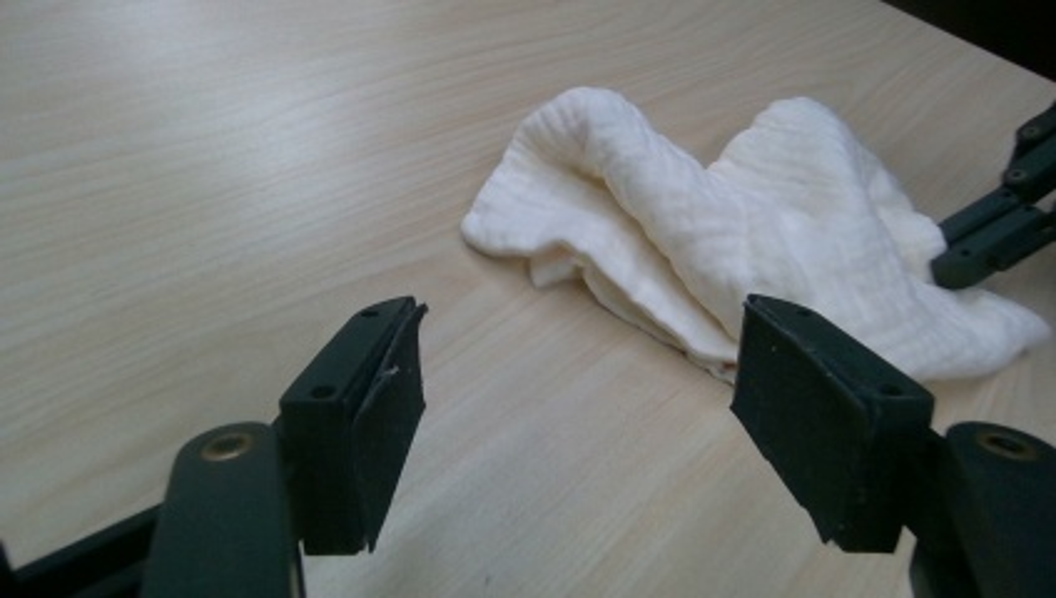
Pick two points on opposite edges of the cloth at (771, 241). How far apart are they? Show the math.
Physical size ~ 20.5 cm
Edge pixels: (527, 118), (1007, 361)
Size in pixels = sqrt((1007 - 527)**2 + (361 - 118)**2) = 538 px
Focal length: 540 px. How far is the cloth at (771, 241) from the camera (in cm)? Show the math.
Depth = focal length * physical size / size in pixels = 540 * 20.5 / 538 = 20.6 cm
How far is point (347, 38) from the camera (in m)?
0.29
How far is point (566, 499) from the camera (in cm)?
15.3
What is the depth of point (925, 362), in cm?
18.9
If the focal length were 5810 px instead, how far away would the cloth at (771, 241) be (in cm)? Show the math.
Depth = focal length * physical size / size in pixels = 5810 * 20.5 / 538 = 221.4 cm
